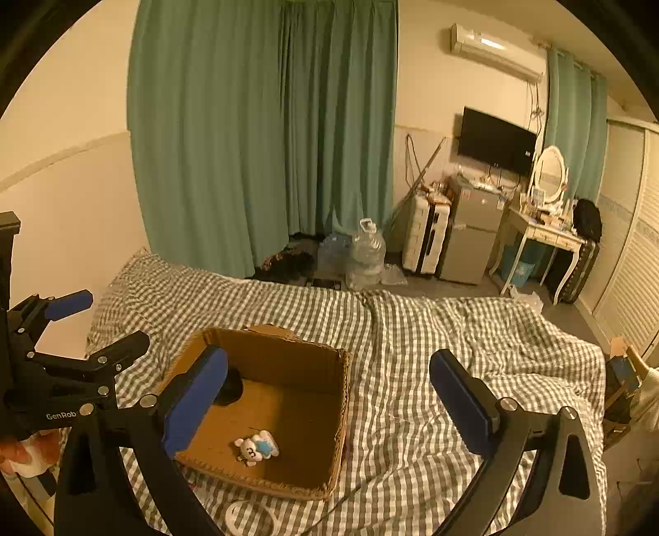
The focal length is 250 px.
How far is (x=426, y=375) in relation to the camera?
471mm

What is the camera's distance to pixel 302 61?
161.9 cm

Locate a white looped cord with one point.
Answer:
(247, 518)

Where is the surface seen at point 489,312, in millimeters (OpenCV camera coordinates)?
(461, 104, 617)

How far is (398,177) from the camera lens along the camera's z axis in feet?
6.570

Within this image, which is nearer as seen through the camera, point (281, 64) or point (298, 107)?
point (281, 64)

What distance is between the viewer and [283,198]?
2.218m

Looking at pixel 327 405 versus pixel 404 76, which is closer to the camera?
pixel 327 405

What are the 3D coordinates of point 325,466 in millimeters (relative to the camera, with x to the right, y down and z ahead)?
(-5, 318, 340)

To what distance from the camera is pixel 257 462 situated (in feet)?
1.103

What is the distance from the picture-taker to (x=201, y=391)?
0.084 metres

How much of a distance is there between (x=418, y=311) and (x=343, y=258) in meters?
1.343

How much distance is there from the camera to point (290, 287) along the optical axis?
72.5cm

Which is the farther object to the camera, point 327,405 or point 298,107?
point 298,107

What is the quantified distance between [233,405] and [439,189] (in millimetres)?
2035

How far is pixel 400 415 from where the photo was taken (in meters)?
0.413

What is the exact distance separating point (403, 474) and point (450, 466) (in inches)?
3.13

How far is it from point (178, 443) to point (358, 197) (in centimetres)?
221.4
